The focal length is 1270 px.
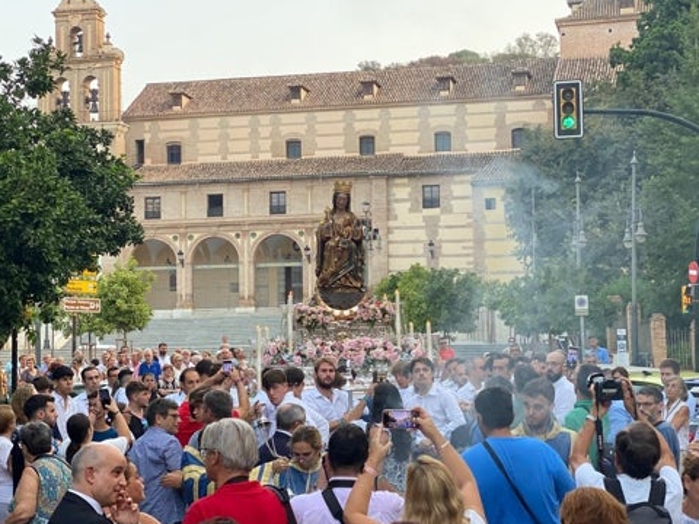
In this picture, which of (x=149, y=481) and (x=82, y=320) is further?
(x=82, y=320)

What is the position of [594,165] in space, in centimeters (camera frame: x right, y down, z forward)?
(985, -389, 5120)

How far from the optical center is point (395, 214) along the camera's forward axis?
75.0 m

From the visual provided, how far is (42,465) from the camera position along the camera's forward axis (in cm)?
741

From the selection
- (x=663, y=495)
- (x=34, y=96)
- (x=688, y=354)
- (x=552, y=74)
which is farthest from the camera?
(x=552, y=74)

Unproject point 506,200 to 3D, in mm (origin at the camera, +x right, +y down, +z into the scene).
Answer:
(7766, -3070, 63237)

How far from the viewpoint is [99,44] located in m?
75.7

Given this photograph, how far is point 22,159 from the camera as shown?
20.8m

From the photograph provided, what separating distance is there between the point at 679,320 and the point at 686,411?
33.4 meters

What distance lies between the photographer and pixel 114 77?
76081 millimetres

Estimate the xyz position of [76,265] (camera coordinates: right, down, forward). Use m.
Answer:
(-5.30, 0.07, 24.63)

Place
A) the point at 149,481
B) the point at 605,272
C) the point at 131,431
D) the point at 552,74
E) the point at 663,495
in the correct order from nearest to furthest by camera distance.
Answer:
the point at 663,495, the point at 149,481, the point at 131,431, the point at 605,272, the point at 552,74

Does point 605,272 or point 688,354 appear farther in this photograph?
point 605,272

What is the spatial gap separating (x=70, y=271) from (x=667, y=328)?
25400 mm

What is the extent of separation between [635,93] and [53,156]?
29.7 m

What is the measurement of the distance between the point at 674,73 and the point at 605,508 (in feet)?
138

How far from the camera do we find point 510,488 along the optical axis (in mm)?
6081

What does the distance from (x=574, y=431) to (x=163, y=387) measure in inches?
532

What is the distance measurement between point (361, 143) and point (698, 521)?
242ft

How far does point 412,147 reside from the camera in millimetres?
78483

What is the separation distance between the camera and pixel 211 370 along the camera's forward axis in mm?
11948

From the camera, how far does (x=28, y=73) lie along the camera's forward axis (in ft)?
79.6
